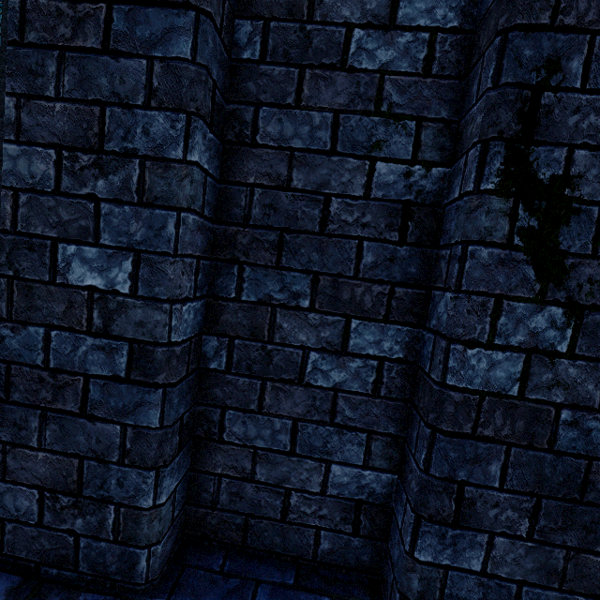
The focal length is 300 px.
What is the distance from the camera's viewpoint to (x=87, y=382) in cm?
129

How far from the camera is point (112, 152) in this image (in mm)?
1201

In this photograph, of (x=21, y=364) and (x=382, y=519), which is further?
(x=382, y=519)

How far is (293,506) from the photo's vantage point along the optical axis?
1568 mm

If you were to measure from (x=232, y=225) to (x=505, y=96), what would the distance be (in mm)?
1191

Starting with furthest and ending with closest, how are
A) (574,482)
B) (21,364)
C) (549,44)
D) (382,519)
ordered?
(382,519) > (21,364) > (574,482) > (549,44)

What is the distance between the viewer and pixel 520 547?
119 centimetres

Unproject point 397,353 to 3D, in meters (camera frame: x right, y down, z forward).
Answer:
(0.48, 0.26, 1.46)

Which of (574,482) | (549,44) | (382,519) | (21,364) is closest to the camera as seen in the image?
(549,44)

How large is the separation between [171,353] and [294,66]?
1.42m

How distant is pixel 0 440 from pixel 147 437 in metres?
0.70

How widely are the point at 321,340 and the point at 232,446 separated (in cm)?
73

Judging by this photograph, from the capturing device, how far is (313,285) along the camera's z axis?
146 cm

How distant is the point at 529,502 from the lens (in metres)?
1.17

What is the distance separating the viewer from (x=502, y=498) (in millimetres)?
1181

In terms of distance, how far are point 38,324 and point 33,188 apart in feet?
1.87

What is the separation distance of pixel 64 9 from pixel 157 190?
779 mm

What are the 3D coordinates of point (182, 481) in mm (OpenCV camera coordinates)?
(-599, 924, 1527)

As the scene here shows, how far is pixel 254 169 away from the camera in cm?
144

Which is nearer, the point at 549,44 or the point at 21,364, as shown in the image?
the point at 549,44

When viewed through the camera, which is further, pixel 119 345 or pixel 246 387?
pixel 246 387

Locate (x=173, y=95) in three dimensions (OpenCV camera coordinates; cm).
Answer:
(-49, -79, 116)

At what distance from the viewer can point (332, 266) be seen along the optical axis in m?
1.45
